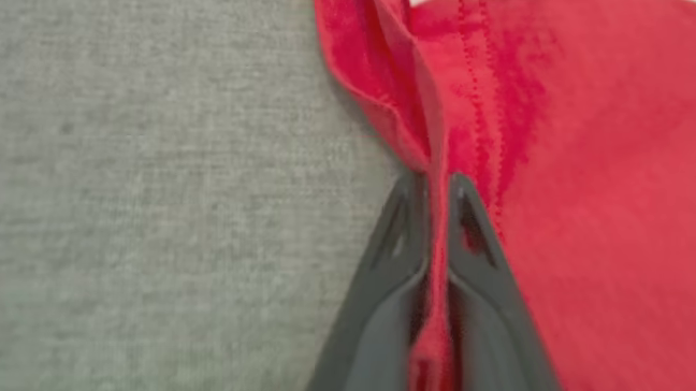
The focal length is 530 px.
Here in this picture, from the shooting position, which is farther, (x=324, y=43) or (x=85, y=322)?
(x=324, y=43)

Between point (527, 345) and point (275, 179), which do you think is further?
point (275, 179)

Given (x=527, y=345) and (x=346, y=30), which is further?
(x=346, y=30)

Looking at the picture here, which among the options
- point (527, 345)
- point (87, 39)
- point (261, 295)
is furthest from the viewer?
point (87, 39)

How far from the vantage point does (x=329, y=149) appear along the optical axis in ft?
0.349

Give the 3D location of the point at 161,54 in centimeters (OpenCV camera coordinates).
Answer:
(-3.8, -2.9, 11.3)

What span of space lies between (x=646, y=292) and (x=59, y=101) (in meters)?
0.117

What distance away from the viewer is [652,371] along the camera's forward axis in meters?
0.087

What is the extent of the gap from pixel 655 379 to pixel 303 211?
6.9 centimetres

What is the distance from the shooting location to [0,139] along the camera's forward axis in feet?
0.324

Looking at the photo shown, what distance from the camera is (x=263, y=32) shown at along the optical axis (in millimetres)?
120

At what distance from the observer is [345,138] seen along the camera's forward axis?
0.108 m

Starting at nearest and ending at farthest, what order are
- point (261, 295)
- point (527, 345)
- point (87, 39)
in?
point (527, 345) → point (261, 295) → point (87, 39)

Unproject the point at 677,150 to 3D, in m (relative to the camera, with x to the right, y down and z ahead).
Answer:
(0.075, -0.010, 0.110)

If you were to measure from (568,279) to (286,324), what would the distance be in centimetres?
5.1

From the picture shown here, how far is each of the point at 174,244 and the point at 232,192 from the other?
0.013 m

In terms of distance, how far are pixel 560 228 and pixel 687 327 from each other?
0.097 feet

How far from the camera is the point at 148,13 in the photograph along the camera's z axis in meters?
0.118

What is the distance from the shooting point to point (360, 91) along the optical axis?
0.112m

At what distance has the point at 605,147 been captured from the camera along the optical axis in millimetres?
108

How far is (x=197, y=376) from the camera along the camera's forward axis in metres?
0.084

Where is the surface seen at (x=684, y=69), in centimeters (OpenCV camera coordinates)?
(8.4, -3.1, 12.0)

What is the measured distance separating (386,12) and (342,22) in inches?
0.42
